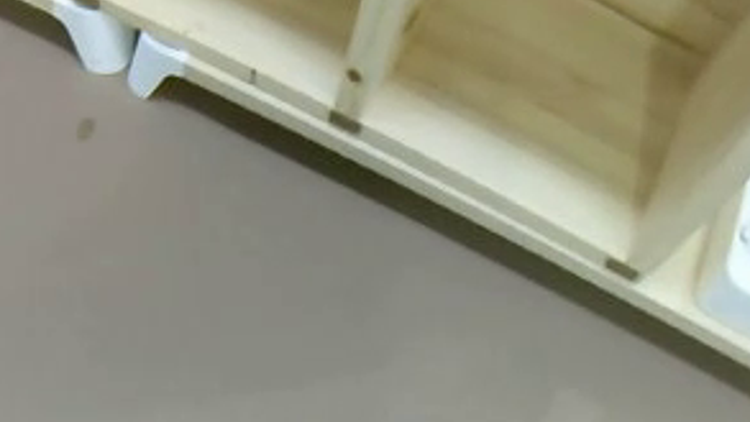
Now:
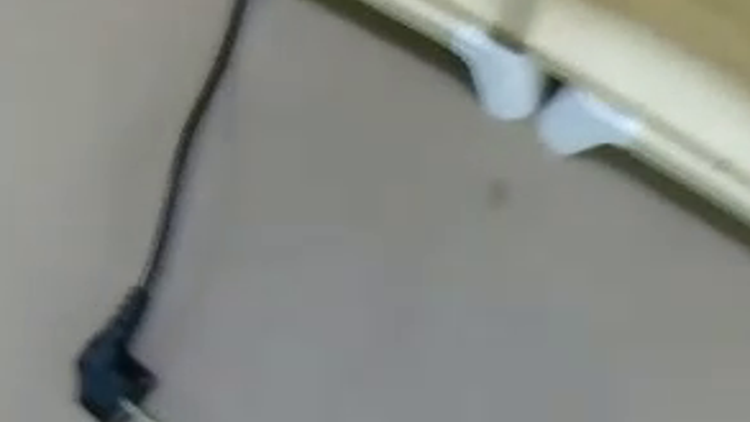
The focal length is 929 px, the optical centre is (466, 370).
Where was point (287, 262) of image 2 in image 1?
out of view
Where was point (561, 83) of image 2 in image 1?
[137, 33]
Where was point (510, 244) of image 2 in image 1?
[95, 165]
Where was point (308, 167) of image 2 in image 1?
out of view
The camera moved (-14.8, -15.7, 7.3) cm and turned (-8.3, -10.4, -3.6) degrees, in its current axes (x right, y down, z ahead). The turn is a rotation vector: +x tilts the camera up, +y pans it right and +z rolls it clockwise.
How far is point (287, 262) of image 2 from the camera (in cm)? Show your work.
Match in image 1: out of view, so can't triangulate
Estimated depth ≈ 47.2 cm
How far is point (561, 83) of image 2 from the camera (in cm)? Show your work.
Match in image 1: (137, 33)
Lens distortion: too large to triangulate
Estimated depth ≈ 48.3 cm
